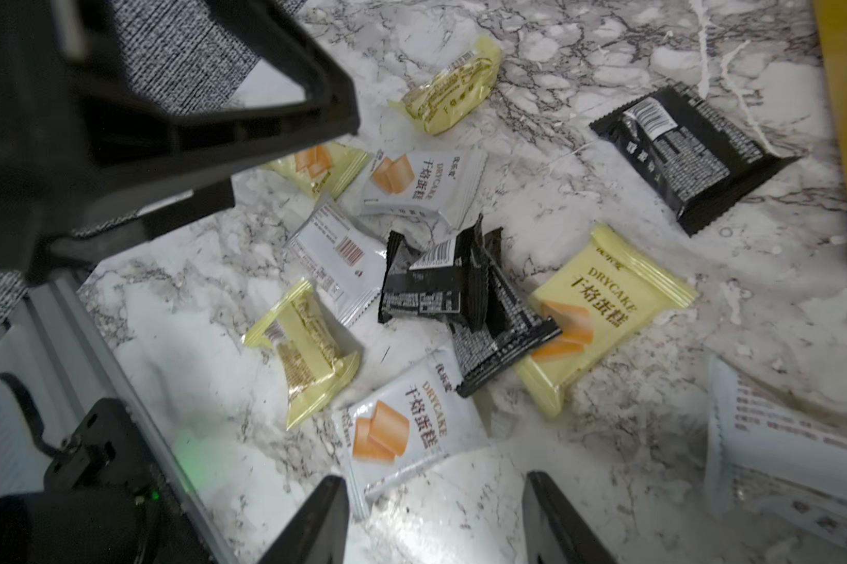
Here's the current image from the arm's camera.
Compute the distance along the gripper's forward axis from the finger tips to the whitish packet at (414, 424).
7.0 cm

Is the gripper currently to the right of the whitish packet at (414, 424), so that it must move left?
yes

